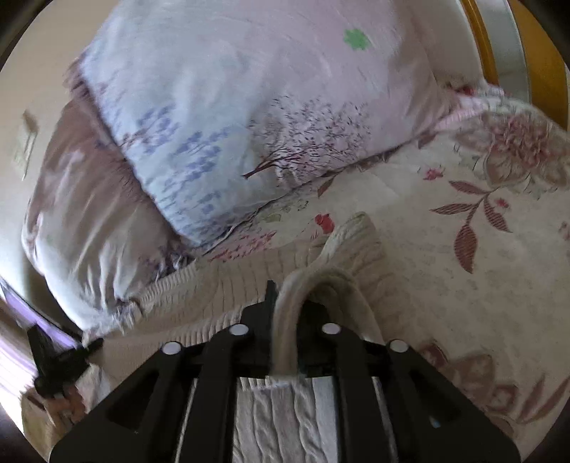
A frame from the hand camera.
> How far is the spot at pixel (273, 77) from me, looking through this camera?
It's 15.4 cm away.
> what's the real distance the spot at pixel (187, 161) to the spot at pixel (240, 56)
Roughly 12.0 cm in a straight line.
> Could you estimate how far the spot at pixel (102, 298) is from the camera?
Roughly 28.4 cm.
